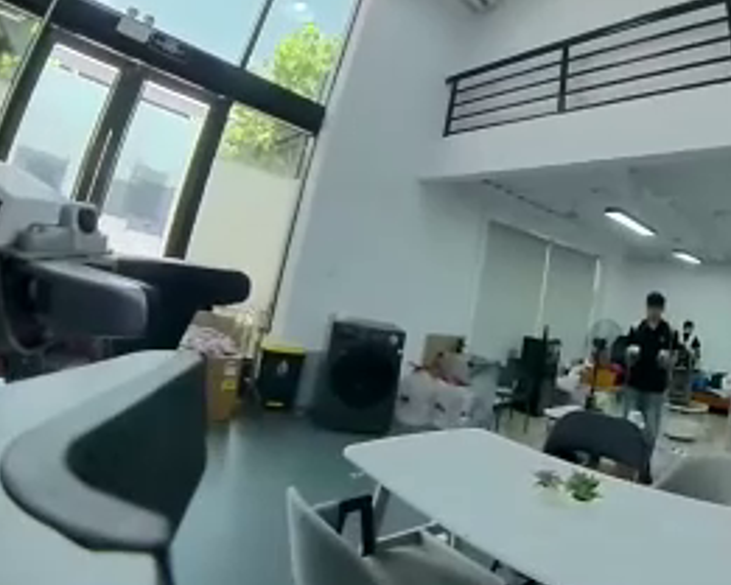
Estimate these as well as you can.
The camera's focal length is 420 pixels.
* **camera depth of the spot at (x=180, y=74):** 3.49 meters
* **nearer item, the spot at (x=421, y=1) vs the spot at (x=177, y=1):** the spot at (x=177, y=1)
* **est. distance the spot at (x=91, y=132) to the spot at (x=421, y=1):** 3.99 meters
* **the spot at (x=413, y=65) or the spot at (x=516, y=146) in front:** the spot at (x=516, y=146)
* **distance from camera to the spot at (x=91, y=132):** 3.30 meters
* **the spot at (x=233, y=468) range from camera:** 2.74 meters
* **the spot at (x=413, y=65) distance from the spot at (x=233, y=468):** 4.39 meters
